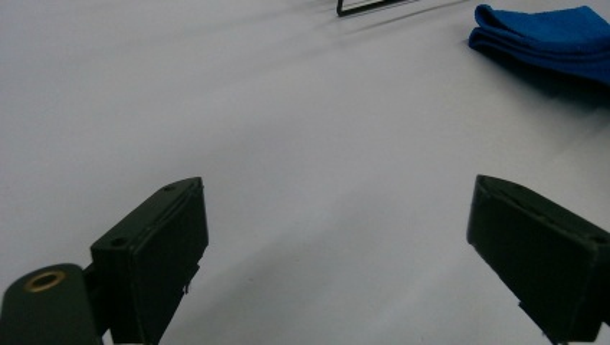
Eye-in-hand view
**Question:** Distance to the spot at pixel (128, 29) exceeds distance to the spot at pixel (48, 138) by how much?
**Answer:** I'd say 67 mm.

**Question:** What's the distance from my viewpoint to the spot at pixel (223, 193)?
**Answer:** 152 mm, roughly.

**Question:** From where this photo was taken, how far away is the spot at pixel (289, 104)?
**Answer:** Its depth is about 196 mm.

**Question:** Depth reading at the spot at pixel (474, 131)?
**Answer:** Roughly 200 mm from the viewpoint.

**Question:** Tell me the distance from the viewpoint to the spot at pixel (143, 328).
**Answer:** About 62 mm.

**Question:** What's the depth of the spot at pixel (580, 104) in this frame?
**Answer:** The camera is 233 mm from the spot at pixel (580, 104).

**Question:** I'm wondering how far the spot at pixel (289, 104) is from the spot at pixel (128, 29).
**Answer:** 138 mm

